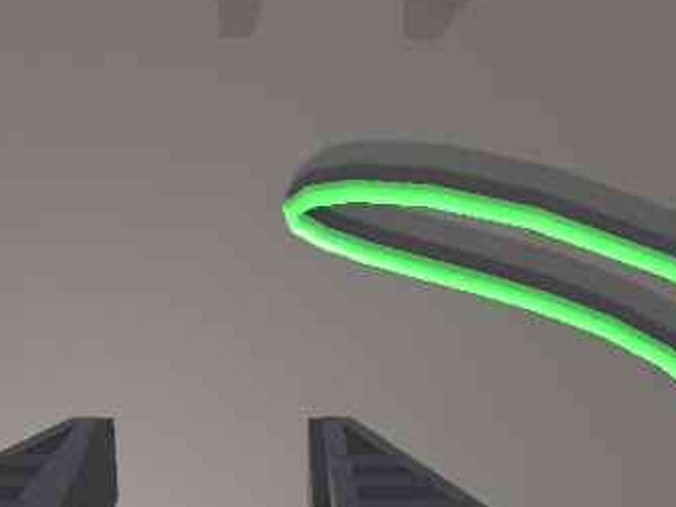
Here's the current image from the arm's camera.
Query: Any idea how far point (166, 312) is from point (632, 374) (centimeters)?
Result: ~9.6 centimeters
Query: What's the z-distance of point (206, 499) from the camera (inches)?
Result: ~7.7 inches
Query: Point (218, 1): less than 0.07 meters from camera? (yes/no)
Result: no
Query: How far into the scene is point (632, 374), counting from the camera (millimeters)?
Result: ~191 millimeters
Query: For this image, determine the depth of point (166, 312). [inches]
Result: ~7.2 inches
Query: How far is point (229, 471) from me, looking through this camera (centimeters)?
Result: ~19.5 centimeters
